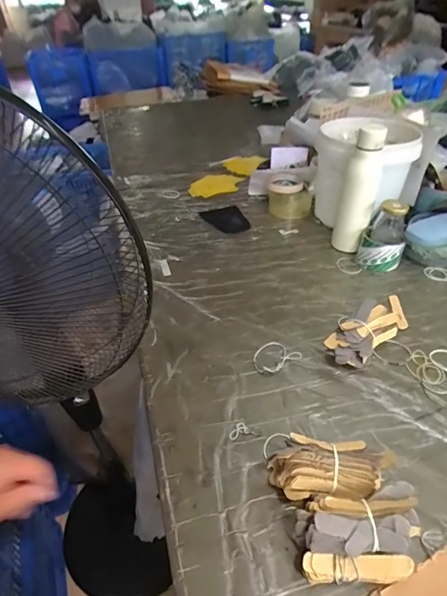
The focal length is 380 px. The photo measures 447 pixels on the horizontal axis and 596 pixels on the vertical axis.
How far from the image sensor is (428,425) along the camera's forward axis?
0.482m

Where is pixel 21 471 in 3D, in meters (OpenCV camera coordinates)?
(-0.202, 0.173, 0.380)

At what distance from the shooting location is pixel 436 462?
0.444 metres

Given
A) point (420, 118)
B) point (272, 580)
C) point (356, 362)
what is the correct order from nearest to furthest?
point (272, 580)
point (356, 362)
point (420, 118)

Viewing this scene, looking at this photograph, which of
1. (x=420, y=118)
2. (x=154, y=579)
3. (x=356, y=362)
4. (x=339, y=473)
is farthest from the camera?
(x=154, y=579)

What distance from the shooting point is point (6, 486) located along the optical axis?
1.229ft

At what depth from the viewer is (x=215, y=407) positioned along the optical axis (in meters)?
0.504

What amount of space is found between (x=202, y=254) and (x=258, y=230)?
0.164m

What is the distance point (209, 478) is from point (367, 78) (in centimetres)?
203.8

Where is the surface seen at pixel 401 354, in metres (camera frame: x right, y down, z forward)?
(0.271, 0.085, 0.578)

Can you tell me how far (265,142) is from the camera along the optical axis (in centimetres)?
137.8

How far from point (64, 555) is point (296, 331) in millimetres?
950

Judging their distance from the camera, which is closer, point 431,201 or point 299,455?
point 299,455

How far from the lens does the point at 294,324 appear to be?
0.633 meters

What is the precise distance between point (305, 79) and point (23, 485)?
2.006 meters

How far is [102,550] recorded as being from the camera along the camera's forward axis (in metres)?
1.046

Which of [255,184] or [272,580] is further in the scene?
[255,184]

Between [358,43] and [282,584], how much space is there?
2.384 meters

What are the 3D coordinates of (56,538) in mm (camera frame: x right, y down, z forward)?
(-464, 669, 1057)

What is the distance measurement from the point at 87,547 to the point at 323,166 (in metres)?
1.164

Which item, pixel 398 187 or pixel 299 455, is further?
pixel 398 187

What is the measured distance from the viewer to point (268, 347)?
1.916 feet

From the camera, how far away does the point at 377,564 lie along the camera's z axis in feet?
1.142
